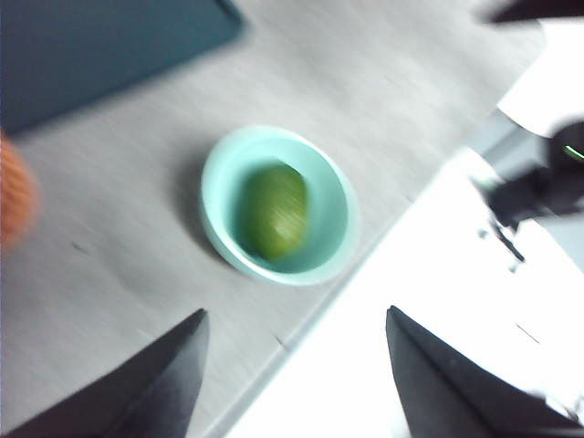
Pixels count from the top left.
Is the bowl located at (339, 188) less than 120 millimetres from the gripper's fingertips?
no
